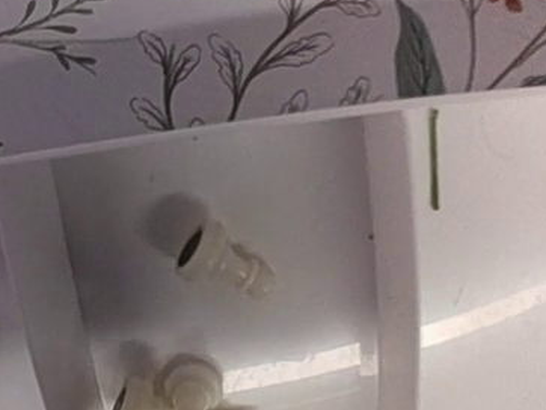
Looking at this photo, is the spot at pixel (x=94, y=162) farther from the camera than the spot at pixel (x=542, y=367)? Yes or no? No
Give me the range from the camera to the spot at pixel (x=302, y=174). 12.4 centimeters
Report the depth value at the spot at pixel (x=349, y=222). 12.7 centimeters
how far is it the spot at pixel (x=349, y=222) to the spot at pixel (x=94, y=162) 6.4 centimeters
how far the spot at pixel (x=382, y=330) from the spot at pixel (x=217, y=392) 4.7 centimeters
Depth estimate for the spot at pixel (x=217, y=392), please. 13.2 centimeters
